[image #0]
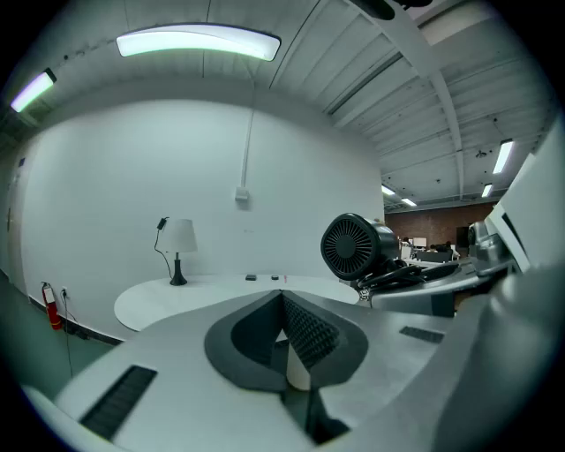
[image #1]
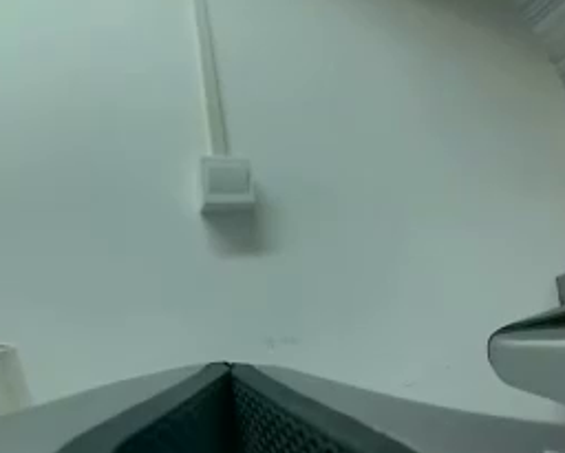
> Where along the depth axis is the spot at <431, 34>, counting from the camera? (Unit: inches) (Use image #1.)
39.0 inches
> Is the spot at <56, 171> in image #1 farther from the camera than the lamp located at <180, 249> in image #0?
no
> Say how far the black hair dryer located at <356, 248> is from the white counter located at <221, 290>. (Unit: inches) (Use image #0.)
27.4 inches
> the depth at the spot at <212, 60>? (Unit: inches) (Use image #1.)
23.8 inches
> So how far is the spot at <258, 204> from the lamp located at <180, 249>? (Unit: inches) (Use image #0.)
23.5 inches
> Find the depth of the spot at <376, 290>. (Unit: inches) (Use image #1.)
24.4 inches
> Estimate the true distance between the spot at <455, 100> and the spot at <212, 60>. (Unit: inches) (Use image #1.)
28.6 inches
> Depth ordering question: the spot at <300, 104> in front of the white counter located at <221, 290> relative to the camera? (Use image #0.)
no
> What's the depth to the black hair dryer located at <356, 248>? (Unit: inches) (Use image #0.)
4.5 inches
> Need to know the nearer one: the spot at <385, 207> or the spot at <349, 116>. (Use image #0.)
the spot at <349, 116>
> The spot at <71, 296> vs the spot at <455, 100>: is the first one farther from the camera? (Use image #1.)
no
